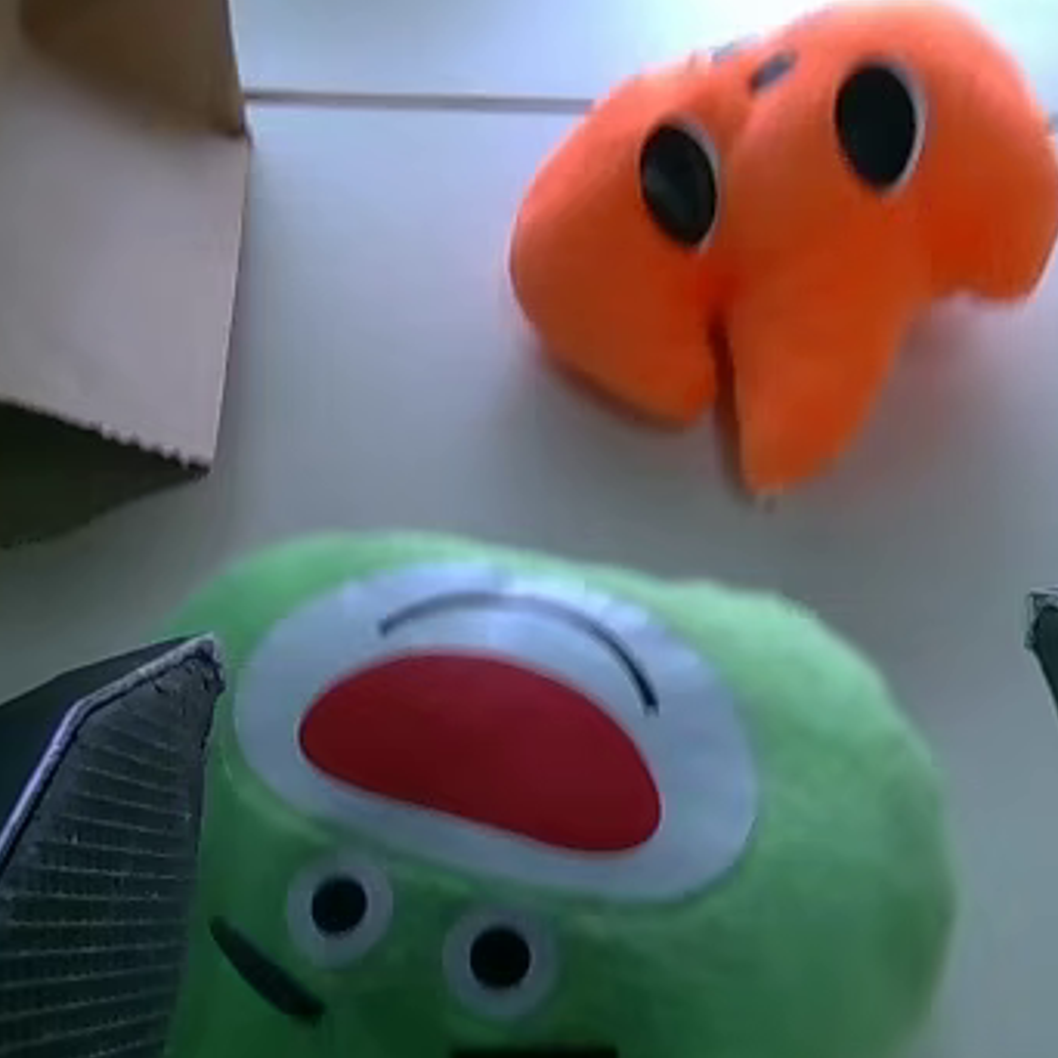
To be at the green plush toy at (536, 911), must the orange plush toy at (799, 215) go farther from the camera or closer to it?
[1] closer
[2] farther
1
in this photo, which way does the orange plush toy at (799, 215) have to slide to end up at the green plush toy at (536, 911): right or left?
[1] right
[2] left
2
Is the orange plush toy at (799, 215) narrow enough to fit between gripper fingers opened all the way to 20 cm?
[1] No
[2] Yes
2
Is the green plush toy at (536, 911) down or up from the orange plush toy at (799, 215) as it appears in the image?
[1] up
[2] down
2
